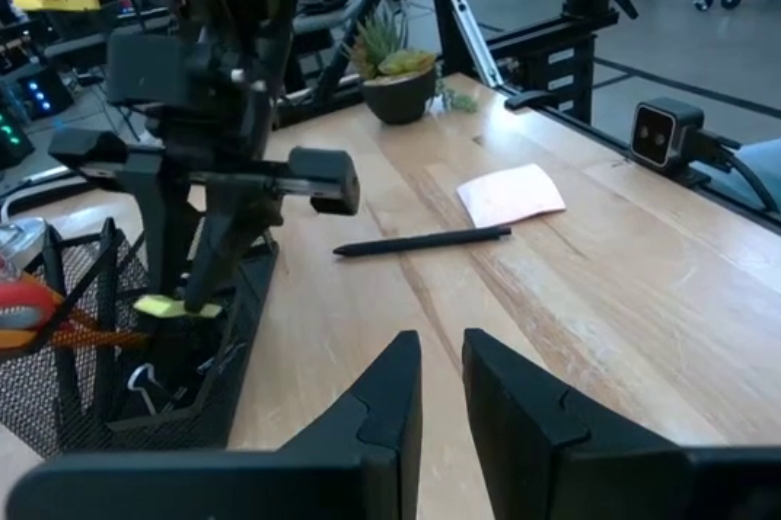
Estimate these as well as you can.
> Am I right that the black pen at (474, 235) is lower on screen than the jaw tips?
no
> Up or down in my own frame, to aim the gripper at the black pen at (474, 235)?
down
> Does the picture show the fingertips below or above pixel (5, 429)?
above
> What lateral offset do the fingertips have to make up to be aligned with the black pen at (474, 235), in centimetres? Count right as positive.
+5.3
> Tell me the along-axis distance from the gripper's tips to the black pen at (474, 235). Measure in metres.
0.260
